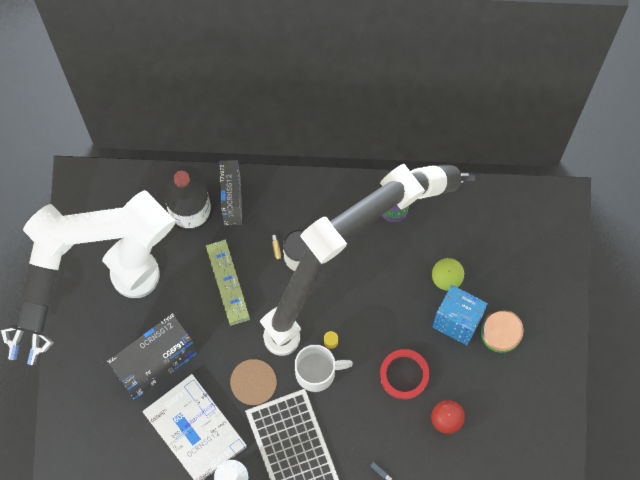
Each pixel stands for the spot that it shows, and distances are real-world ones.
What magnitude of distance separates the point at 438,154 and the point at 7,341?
4.735 feet

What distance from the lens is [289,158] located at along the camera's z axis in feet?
18.803

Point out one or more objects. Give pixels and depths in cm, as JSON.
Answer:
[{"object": "can", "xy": [502, 331], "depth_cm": 474.5}]

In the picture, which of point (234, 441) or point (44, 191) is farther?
point (44, 191)

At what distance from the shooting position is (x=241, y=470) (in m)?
4.585

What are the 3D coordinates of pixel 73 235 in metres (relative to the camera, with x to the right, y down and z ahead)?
(-0.484, -0.009, 4.547)

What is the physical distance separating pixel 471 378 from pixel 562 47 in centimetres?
70.1

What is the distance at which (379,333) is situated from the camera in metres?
4.780

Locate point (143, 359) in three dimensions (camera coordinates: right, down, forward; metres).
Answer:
(-0.348, 0.235, 4.563)

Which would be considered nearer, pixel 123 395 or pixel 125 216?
pixel 125 216

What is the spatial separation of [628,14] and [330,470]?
1683 mm

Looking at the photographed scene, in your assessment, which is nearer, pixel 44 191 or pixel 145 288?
pixel 145 288

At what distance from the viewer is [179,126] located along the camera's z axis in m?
5.484

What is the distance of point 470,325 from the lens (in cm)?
459.3

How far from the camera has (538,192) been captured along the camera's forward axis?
190.46 inches

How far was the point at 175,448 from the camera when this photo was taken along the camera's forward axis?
4.698 meters

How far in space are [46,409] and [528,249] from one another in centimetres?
104.8

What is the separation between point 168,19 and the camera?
462.0 cm
